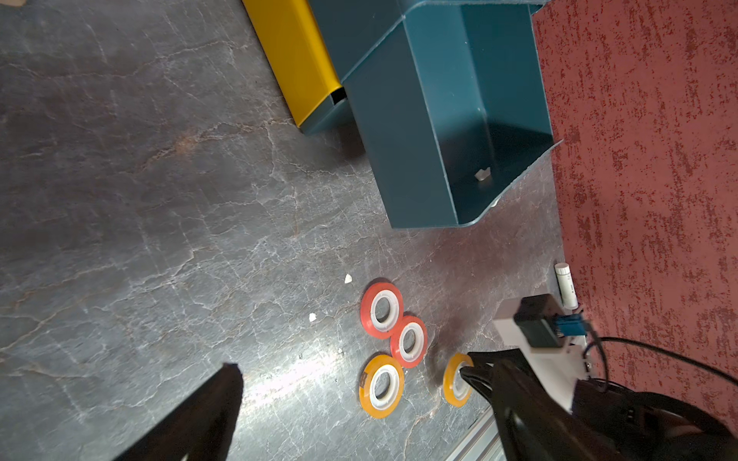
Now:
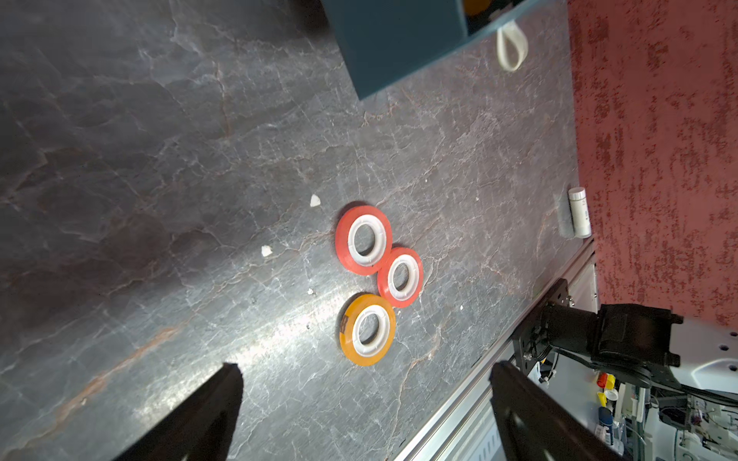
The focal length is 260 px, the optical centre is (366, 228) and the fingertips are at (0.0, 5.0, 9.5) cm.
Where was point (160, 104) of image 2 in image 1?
[258, 216]
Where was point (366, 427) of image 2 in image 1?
out of view
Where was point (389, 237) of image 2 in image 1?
[401, 307]
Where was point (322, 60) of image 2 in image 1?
[359, 178]
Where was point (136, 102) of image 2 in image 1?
[246, 216]
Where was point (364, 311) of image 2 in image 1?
[379, 369]
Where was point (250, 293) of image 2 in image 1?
[298, 350]
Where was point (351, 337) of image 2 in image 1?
[368, 391]
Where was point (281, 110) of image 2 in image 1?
[330, 214]
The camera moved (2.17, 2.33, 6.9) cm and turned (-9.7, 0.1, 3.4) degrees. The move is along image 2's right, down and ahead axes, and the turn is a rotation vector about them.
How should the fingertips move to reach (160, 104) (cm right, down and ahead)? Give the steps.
In image 1: (258, 216)
Lens distortion: small
With the camera's turn undone = (258, 216) rotated by (9.7, -0.1, -3.4) degrees = (253, 178)
Parallax in x = 253 - 160 = 93 px
Pixels from centre = 253 - 366 = -113 px
Depth = (focal length * move right - pixels from centre * move ahead) / parallax = (260 * 2.17 - (-113) * 6.9) / 93 = (564.2 - (-779.7)) / 93 = 1343.9 / 93 = 14.5 cm
Right of the camera: about -11.6 cm
Down from the camera: about -6.5 cm
Offset = (right, down, depth) - fingertips = (-11.6, -6.5, 14.5) - (0.0, 5.0, 9.5) = (-11.6, -11.5, 5.0) cm
Between the fingers? no
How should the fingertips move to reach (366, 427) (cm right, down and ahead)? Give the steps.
In image 1: out of view, so can't triangulate
Estimated depth: about 22.6 cm
Right of the camera: about 0.0 cm
Down from the camera: about 16.3 cm
Offset = (right, down, depth) - fingertips = (0.0, 16.3, 22.6) - (0.0, 5.0, 9.5) = (0.0, 11.3, 13.1) cm
Between the fingers? no
